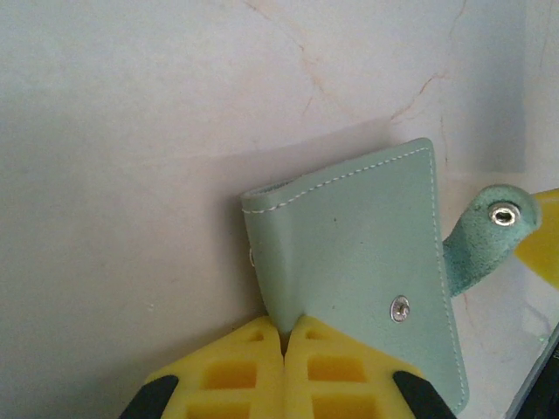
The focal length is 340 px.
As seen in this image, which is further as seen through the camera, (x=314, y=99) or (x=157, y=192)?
(x=314, y=99)

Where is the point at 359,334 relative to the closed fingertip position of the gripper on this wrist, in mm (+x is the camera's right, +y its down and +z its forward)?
(22, 2, 8)

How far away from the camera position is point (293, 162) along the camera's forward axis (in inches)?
3.71

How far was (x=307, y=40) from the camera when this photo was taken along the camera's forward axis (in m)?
0.093

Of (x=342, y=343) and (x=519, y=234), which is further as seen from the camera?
(x=519, y=234)

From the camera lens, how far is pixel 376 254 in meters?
0.102

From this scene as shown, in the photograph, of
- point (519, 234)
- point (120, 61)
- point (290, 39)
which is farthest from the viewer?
point (519, 234)

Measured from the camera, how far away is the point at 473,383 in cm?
19.3

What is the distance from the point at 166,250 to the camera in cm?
7.5

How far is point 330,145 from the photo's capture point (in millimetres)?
103

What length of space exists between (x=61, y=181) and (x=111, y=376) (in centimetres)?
4.1

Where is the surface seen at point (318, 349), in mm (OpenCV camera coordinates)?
(8, 30, 72)

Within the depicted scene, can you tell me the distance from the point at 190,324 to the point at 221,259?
16 millimetres

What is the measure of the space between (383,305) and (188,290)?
0.061 m

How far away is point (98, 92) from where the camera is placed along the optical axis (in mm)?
63

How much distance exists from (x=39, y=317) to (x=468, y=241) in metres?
0.125

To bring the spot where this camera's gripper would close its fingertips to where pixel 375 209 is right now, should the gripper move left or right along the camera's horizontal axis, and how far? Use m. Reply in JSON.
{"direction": "right", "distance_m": 0.026}

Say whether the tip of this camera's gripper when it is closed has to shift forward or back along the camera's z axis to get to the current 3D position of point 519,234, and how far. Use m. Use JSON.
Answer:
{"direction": "forward", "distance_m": 0.019}

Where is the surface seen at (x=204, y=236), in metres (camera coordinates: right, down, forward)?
(-0.017, 0.006, 0.080)

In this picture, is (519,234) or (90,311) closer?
(90,311)

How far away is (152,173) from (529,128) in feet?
0.756

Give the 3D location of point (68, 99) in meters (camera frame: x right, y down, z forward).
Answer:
(-0.038, -0.020, 0.061)

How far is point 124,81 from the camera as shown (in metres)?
0.066

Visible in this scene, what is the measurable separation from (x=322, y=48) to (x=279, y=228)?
0.180ft

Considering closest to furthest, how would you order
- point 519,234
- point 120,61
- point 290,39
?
point 120,61 < point 290,39 < point 519,234

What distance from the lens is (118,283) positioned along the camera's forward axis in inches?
2.72

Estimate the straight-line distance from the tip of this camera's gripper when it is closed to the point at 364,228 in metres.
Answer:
0.037
